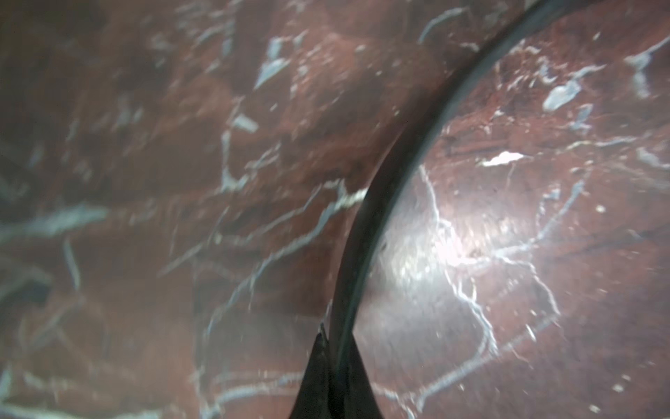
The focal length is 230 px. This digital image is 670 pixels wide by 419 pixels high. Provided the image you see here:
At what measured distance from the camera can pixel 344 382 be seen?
0.226 feet

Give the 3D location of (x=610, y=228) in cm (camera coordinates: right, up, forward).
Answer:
(11.6, -0.8, 9.8)

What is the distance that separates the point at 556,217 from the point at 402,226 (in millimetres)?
64

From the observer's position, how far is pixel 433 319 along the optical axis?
10.9cm

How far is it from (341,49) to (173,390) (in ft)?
0.545

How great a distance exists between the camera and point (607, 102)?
0.086 metres

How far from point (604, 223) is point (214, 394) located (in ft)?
0.636

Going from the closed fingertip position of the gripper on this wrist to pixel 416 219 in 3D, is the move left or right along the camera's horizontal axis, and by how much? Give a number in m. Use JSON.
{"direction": "right", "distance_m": 0.034}

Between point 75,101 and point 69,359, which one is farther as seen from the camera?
point 69,359

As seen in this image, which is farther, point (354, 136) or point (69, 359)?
point (69, 359)

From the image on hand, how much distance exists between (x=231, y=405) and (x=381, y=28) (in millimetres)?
173

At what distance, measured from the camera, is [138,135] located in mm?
89

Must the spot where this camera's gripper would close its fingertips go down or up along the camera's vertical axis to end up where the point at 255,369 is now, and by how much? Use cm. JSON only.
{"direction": "down", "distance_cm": 2.4}

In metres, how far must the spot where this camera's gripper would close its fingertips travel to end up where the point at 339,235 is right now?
0.040

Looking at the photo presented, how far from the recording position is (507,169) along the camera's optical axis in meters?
0.092

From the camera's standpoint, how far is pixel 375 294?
10.5 cm

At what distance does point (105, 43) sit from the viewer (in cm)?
8.2

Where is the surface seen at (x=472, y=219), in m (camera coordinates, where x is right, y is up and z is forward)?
(0.057, -0.004, 0.097)

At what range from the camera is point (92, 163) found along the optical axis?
0.092 m

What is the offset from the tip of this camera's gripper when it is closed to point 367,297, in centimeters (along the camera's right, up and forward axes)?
(1.5, 1.3, 1.0)

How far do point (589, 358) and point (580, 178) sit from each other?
8.7 centimetres

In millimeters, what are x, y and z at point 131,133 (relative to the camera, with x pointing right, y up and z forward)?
(-77, 27, 89)

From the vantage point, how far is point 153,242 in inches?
3.92

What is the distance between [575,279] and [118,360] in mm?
216

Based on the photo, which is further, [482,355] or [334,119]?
[482,355]
